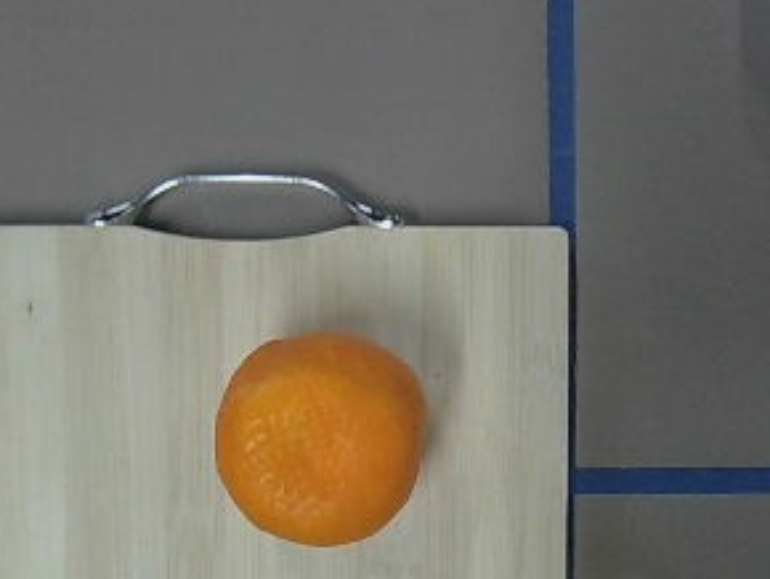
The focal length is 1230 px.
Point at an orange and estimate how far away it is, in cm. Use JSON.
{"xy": [325, 410], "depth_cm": 38.6}
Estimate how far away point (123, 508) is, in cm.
46.1
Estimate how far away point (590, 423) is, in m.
0.465
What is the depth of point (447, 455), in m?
0.454
